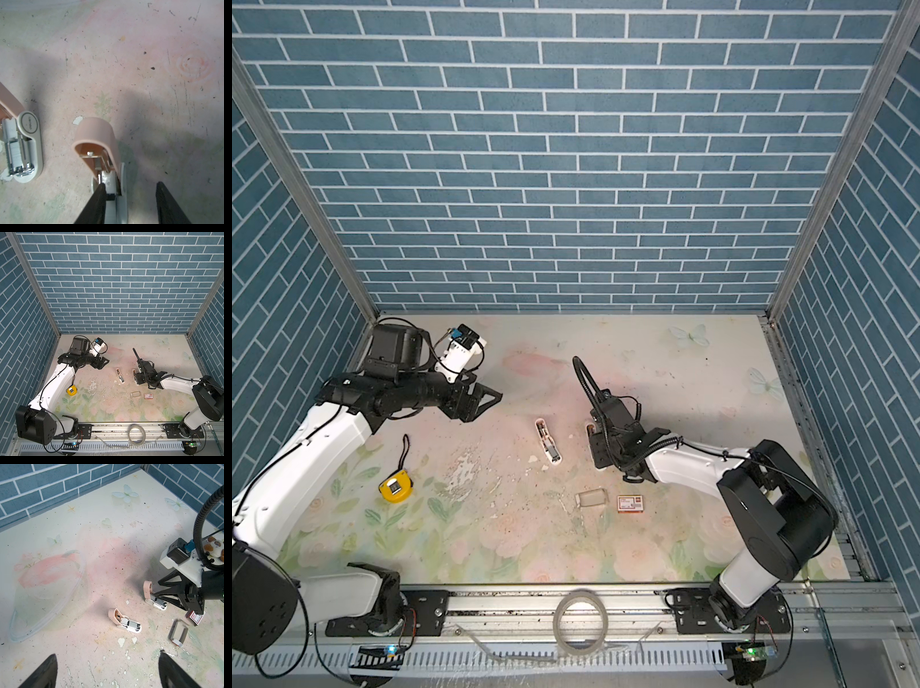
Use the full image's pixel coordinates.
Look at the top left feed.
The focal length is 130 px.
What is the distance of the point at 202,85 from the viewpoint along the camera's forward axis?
12.6cm

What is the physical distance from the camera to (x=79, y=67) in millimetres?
161

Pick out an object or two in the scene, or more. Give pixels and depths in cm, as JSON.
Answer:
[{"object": "pink-lidded stapler", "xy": [96, 135], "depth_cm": 6.9}, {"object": "staples", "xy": [14, 153], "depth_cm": 13.6}]

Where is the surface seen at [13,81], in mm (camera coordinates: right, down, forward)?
(-119, -34, 175)

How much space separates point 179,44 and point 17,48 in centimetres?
20.3

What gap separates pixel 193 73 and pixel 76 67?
0.14m

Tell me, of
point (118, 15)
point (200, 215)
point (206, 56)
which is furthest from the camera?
point (118, 15)

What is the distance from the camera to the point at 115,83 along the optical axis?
0.15m

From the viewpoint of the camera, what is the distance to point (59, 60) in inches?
6.63

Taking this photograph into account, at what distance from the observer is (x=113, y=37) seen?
0.16 m

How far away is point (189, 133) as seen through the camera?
0.393 feet

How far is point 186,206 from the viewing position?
0.354 ft

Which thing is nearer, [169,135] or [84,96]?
[169,135]

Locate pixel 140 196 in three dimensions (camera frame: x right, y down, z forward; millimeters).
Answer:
(28, 78, 119)

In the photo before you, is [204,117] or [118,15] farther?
[118,15]

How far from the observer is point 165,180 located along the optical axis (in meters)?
0.12

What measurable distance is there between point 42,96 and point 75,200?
114mm
